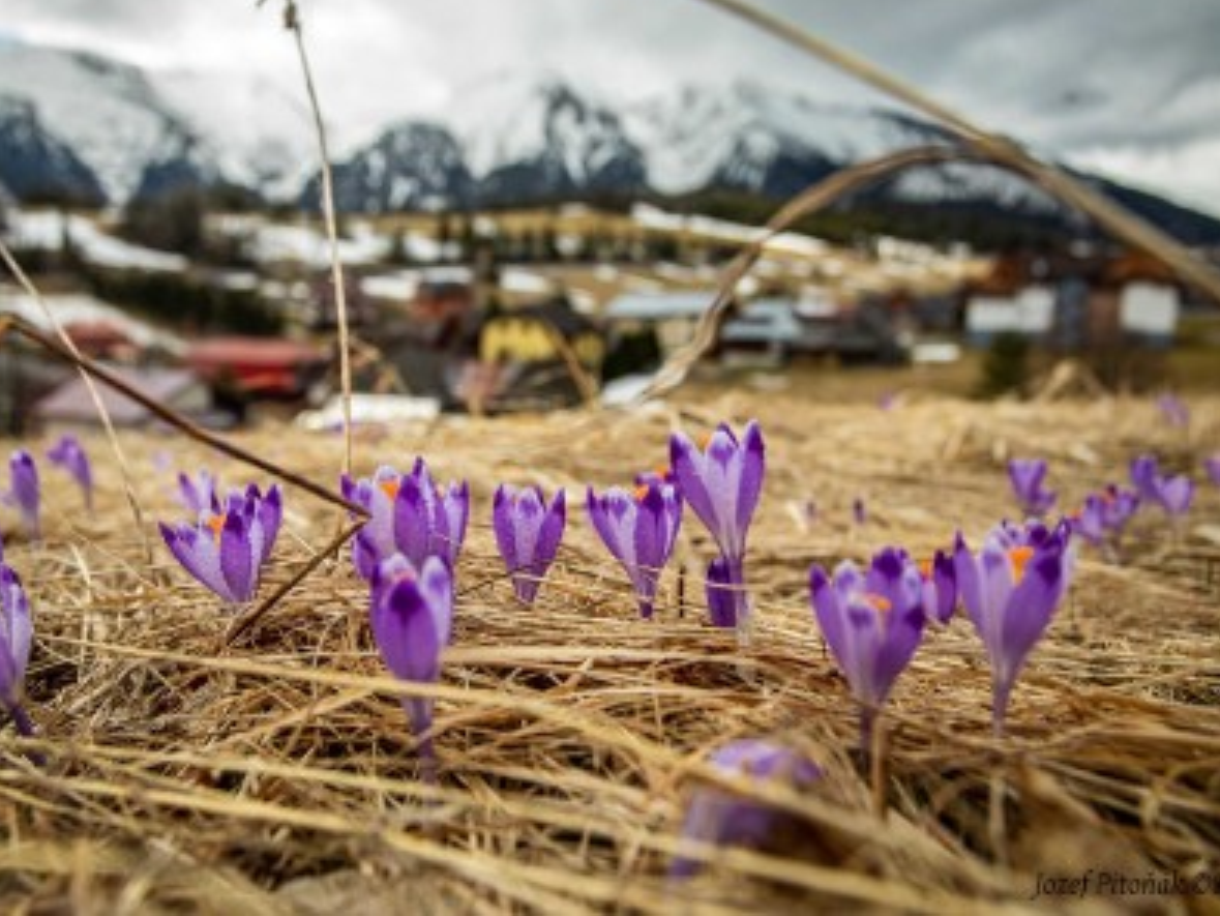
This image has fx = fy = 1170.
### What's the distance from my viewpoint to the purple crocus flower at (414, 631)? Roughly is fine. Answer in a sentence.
In camera coordinates, the purple crocus flower at (414, 631) has a depth of 16 in.

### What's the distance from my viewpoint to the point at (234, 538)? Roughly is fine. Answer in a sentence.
In camera coordinates, the point at (234, 538) has a depth of 16 in.

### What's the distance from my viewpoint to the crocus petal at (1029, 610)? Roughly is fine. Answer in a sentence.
In camera coordinates, the crocus petal at (1029, 610) has a depth of 16 in.

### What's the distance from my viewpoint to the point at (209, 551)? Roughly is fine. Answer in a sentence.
In camera coordinates, the point at (209, 551) has a depth of 16 in.

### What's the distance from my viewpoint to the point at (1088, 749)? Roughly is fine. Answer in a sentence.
In camera coordinates, the point at (1088, 749) has a depth of 16 in.

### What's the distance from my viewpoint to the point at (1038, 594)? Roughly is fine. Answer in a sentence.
In camera coordinates, the point at (1038, 594) has a depth of 16 in.

